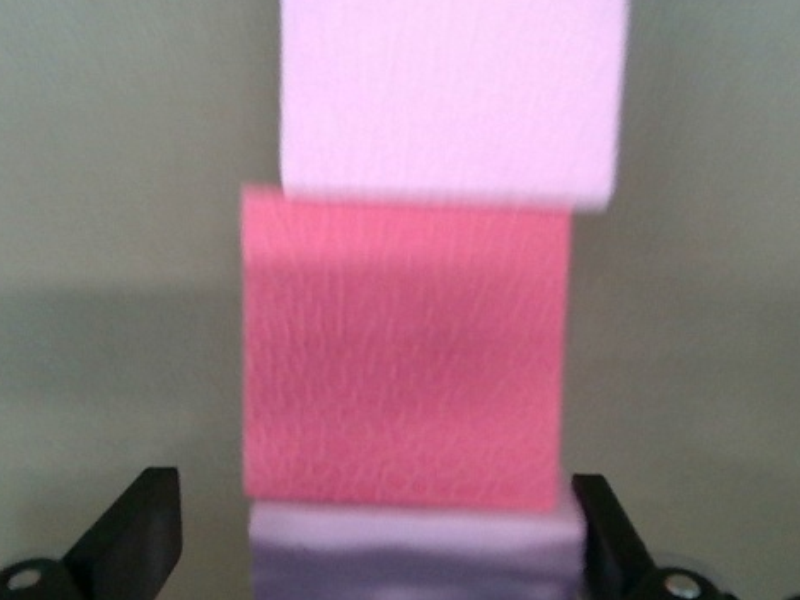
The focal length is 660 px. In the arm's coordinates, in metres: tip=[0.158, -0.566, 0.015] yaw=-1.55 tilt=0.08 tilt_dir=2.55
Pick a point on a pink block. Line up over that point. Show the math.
Pink block: at (406, 324)
Spot straight below the gripper: (376, 506)
Offset right in the image: about 0.011 m
Offset up in the image: about 0.055 m
Image right, in the arm's axes = (cos(yaw), sin(yaw)) = (cos(-1.55), sin(-1.55)) = (0.021, -1.000)
Image up, in the arm's axes = (-sin(yaw), cos(yaw)) = (1.000, 0.021)
Move = offset right * image right + offset up * image up = 0.011 * (0.021, -1.000) + 0.055 * (1.000, 0.021) = (0.055, -0.010) m
Goal = tip + move = (0.158, -0.566) + (0.055, -0.010) = (0.213, -0.576) m
Distance to move = sqrt(0.055^2 + (-0.010)^2) = 0.056 m
Lined up before moving (within 0.02 m)? 0.056 >= 0.02, so no
